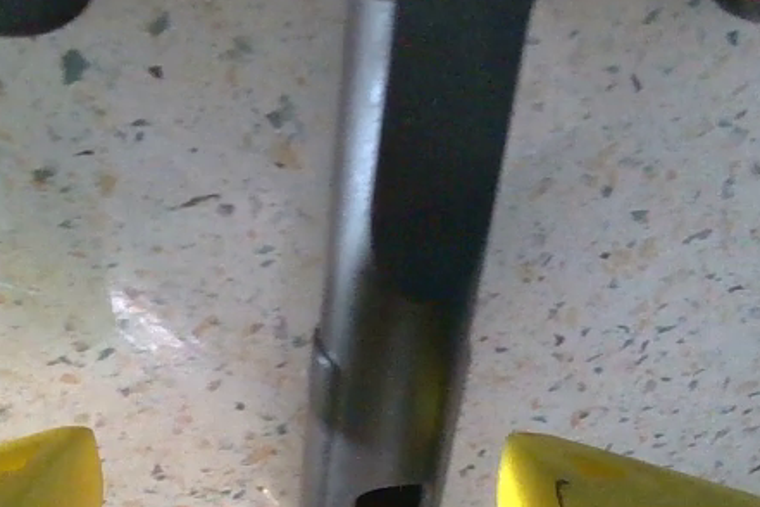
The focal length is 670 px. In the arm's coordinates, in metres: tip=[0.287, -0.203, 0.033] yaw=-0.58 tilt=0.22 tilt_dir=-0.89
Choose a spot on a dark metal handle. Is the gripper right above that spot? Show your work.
Dark metal handle: at (383, 378)
Going straight down, the gripper lands at: (286, 425)
Gap right in the image ≈ 0.011 m
Gap up in the image ≈ 0.016 m
Image right, in the arm's axes = (cos(yaw), sin(yaw)) = (cos(-0.58), sin(-0.58)) = (0.836, -0.548)
Image up, in the arm's axes = (-sin(yaw), cos(yaw)) = (0.548, 0.836)
Move = gap right * image right + gap up * image up = 0.011 * (0.836, -0.548) + 0.016 * (0.548, 0.836) = (0.018, 0.007) m
New position = tip + move = (0.287, -0.203) + (0.018, 0.007) = (0.305, -0.196) m
Length of the move = sqrt(0.018^2 + 0.007^2) = 0.019 m
Lined up (within 0.02 m)? 0.019 < 0.02, so yes
